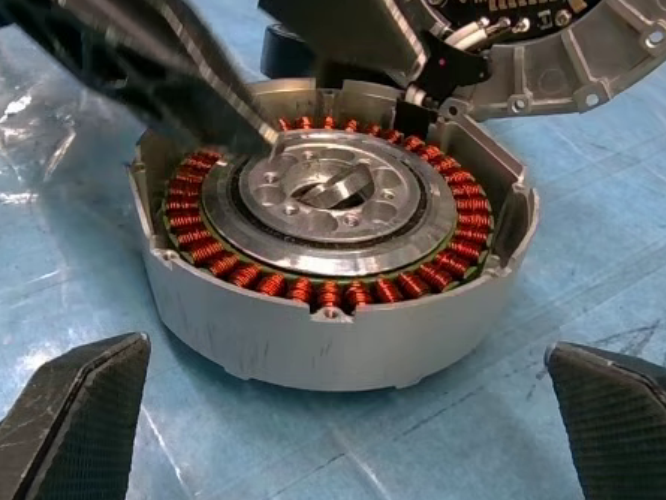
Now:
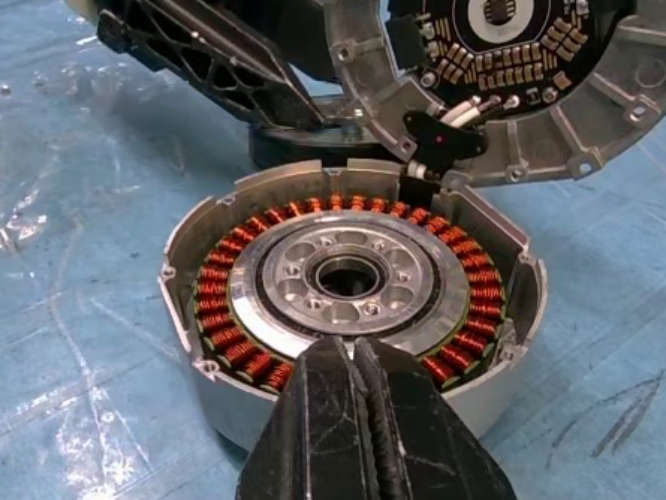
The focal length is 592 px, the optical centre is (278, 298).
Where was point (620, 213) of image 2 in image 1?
[629, 172]
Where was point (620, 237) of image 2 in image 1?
[627, 194]
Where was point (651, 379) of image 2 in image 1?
[646, 327]
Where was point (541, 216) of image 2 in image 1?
[548, 167]
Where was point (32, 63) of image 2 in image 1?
out of view
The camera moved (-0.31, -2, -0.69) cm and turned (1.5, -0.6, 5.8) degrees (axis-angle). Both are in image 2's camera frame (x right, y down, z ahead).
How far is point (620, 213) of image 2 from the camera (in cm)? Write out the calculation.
Same point in image 1: (629, 172)
Lens distortion: small
With the camera's turn undone = (629, 172) rotated by (-1.5, 0.6, -5.8) degrees = (621, 152)
Disparity in y = 152 - 213 = -61 px
Pixels from centre = 152 - 298 = -146 px
Depth = (focal length * move down - pixels from centre * move ahead) / disparity = (592 * (-2) - (-146) * (-0.69)) / (-61) = (-1184 - 100.74) / (-61) = -1284.74 / (-61) = 21.1 cm
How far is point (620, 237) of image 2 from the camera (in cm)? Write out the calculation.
Same point in image 1: (627, 194)
Lens distortion: small
With the camera's turn undone = (627, 194) rotated by (-1.5, 0.6, -5.8) degrees = (622, 174)
Disparity in y = 174 - 237 = -63 px
Pixels from centre = 174 - 298 = -124 px
Depth = (focal length * move down - pixels from centre * move ahead) / disparity = (592 * (-2) - (-124) * (-0.69)) / (-63) = (-1184 - 85.56) / (-63) = -1269.56 / (-63) = 20.2 cm
